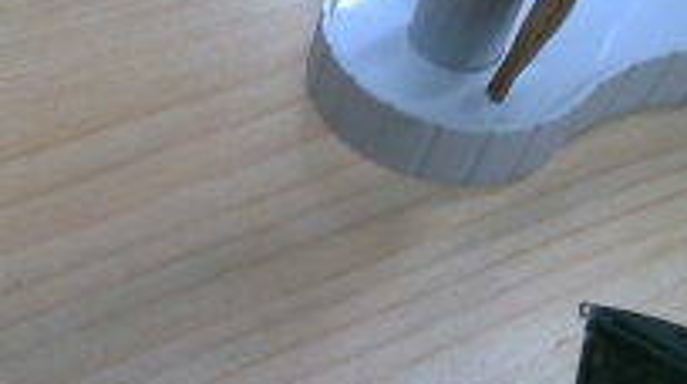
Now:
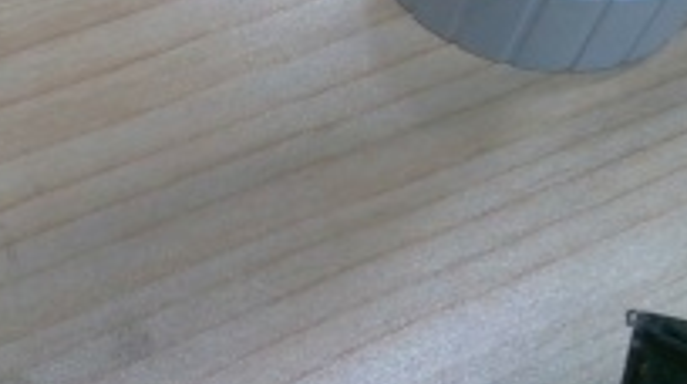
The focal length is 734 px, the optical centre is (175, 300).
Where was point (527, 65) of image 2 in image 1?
[430, 179]
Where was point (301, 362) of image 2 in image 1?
out of view
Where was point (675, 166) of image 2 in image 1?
[549, 267]
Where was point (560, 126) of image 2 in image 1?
[456, 231]
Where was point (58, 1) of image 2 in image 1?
[37, 118]
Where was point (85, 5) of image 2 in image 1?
[60, 122]
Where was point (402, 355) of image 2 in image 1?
out of view
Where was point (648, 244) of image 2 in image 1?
[524, 334]
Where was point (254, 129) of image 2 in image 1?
[199, 233]
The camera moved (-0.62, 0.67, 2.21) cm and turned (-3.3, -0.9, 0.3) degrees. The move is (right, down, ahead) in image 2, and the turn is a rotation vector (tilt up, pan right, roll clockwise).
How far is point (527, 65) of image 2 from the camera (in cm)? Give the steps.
In image 1: (430, 179)
Lens distortion: small
Corrected for the turn = (430, 179) rotated by (3.3, 0.9, -0.3) degrees = (445, 133)
Disparity in x = 445 − 527 = -82 px
Pixels from centre = 445 − 175 = 270 px
Depth = (focal length × move right − pixels from centre × move ahead) ÷ disparity = (734 × (-0.62) − 270 × 2.21) ÷ (-82) = (-455.08 − 596.7) ÷ (-82) = -1051.78 ÷ (-82) = 12.8 cm
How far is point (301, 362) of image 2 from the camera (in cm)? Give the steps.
In image 1: out of view, so can't triangulate
Depth by eye ≈ 10.3 cm
